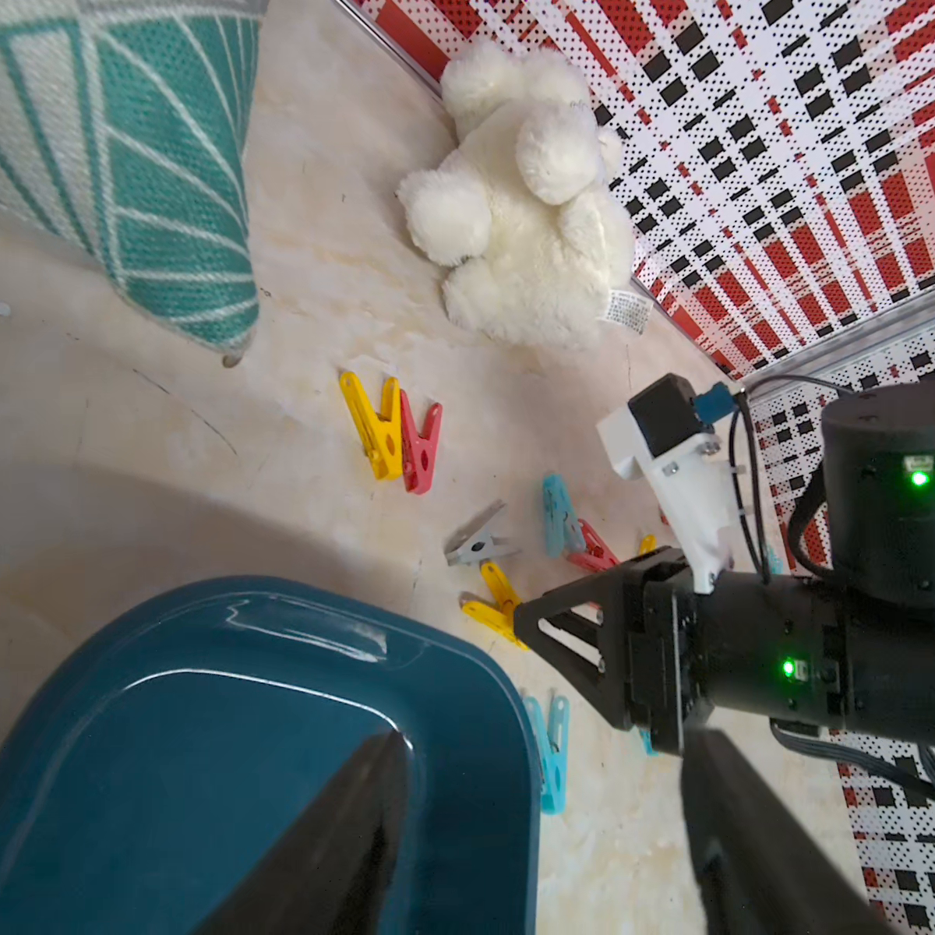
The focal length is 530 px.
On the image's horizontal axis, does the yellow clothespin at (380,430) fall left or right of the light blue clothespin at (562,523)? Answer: left
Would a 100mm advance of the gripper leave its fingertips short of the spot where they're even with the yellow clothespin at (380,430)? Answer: yes
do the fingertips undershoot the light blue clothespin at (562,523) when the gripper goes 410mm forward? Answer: no
